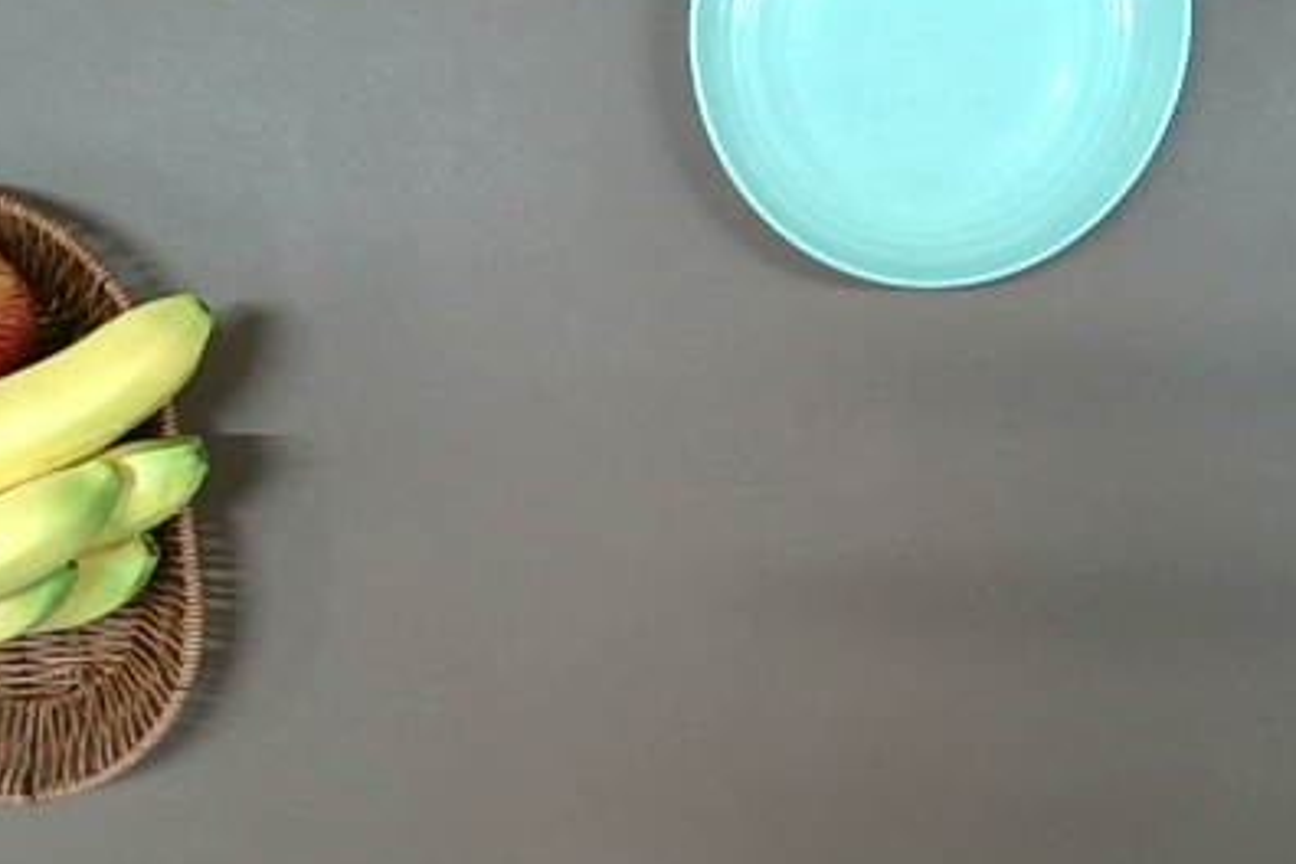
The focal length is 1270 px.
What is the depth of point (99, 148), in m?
0.542
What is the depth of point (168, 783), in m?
0.614
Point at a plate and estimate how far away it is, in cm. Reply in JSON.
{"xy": [937, 11], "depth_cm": 51.8}
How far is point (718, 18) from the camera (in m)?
0.510
